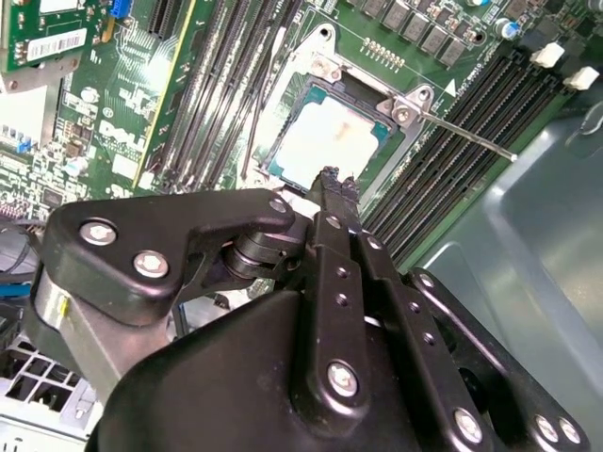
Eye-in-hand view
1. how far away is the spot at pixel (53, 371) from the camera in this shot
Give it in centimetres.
24.4 centimetres
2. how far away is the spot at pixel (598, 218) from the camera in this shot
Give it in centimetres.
14.5 centimetres
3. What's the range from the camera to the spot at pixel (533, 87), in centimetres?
17.3 centimetres
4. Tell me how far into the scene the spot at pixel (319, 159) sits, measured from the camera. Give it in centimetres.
19.7 centimetres
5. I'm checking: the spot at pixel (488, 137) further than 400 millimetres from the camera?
no
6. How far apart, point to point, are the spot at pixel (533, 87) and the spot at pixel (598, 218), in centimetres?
6.9 centimetres
